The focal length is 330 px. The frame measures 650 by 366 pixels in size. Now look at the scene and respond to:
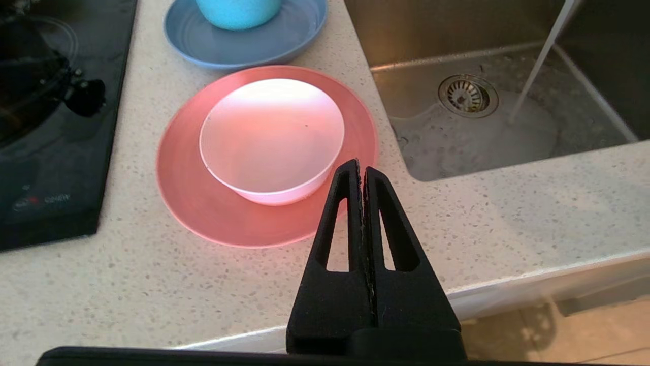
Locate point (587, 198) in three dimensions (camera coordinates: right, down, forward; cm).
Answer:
(24.0, 0.7, 30.4)

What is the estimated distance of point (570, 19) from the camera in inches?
26.54

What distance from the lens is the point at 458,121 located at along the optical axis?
0.640m

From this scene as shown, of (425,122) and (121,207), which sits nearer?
(121,207)

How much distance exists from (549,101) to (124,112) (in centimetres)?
72.9

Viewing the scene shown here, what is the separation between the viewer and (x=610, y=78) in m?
0.615

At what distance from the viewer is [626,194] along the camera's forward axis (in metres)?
0.304

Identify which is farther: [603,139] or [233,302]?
[603,139]

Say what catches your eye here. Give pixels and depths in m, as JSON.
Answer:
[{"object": "salmon plate", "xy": [213, 213], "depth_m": 0.287}]

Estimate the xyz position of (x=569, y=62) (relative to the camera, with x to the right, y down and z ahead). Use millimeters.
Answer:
(508, -269, 688)

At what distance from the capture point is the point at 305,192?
0.926 ft

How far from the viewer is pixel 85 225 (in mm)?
304

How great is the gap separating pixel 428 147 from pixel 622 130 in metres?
0.353

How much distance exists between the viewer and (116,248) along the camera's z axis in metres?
0.299

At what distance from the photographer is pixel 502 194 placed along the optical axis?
0.309m

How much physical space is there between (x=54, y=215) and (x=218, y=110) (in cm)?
18.8

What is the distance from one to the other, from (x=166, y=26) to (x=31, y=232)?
0.858ft
